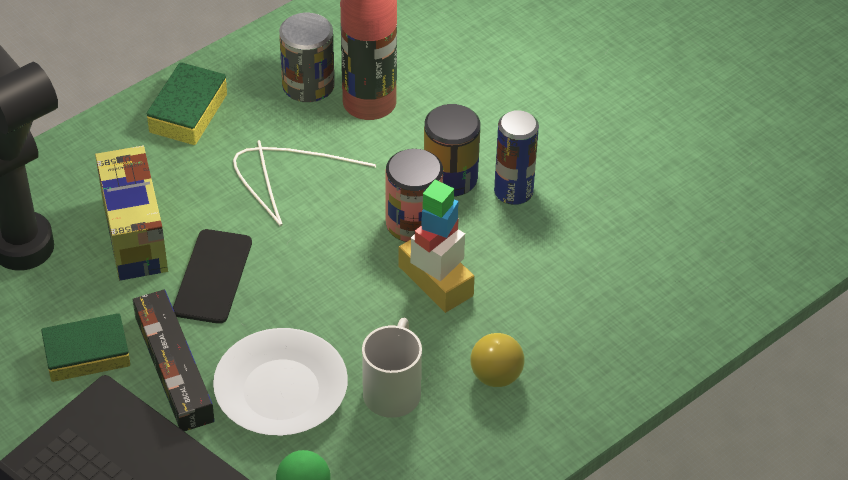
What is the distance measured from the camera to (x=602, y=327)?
8.193 ft

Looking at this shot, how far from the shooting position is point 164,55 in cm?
396.7

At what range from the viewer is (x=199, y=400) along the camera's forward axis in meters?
2.365

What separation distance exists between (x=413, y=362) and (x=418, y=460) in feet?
0.394

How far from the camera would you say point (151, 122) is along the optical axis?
2692 mm

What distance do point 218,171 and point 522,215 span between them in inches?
16.44

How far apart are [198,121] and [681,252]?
0.678m

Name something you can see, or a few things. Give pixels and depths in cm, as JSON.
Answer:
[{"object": "box", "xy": [173, 360], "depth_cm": 240.5}]

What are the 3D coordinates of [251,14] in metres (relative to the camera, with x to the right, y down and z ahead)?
(-0.356, -0.465, 4.050)

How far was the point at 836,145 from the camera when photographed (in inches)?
106.87

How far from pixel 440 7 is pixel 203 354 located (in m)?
0.714

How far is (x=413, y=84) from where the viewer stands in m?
2.782

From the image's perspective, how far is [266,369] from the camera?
2441 millimetres

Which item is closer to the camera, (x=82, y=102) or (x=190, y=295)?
(x=190, y=295)

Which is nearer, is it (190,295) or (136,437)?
(136,437)

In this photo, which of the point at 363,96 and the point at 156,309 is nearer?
the point at 156,309

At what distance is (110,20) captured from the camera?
4.032m

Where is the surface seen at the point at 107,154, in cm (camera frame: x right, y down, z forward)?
(-41.3, -11.2, 256.0)
